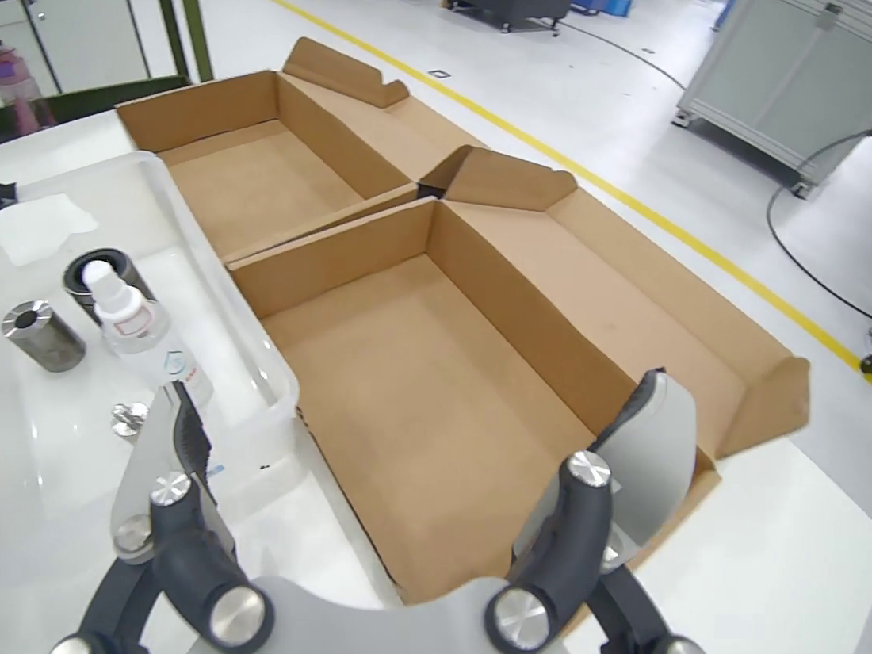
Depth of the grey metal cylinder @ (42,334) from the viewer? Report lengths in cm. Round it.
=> Its depth is about 28 cm.
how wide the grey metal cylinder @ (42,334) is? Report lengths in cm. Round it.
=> I'd estimate 4 cm.
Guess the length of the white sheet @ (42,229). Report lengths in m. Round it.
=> I'd put the white sheet @ (42,229) at 0.07 m.
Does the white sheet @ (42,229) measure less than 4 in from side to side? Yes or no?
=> Yes
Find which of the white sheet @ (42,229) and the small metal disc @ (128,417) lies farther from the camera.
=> Probably the white sheet.
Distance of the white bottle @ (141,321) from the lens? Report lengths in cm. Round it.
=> About 23 cm.
